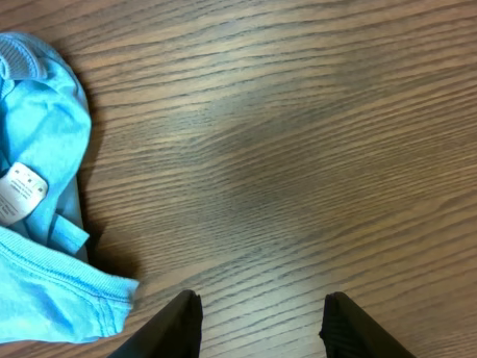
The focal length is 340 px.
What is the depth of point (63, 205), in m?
0.223
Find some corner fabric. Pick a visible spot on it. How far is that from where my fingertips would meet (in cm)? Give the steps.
Where the fingertips would meet: at (260, 310), depth ≈ 9.5 cm
Corner fabric: at (18, 290), depth ≈ 21.4 cm
Forward = object depth − fingertip depth = 21.4 − 9.5 = 11.9 cm
Right of the fingertips ≈ -15.5 cm
Down from the fingertips ≈ 3.2 cm
Distance = √(forward² + right² + down²) = √(11.9² + (-15.5)² + 3.2²) = 19.8 cm
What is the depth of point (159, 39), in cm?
22.0
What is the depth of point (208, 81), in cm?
22.7
